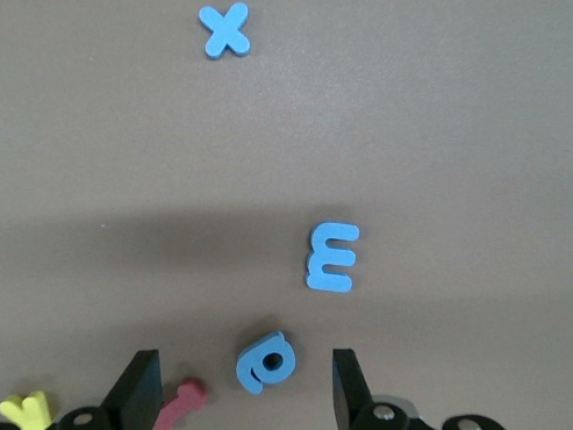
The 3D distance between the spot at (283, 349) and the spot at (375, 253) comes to 3 inches.
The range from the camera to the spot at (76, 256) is 9 inches.
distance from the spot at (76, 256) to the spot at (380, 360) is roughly 7 inches
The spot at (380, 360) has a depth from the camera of 10 inches.
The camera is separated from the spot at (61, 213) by 9 inches.
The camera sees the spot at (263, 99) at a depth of 9 inches.
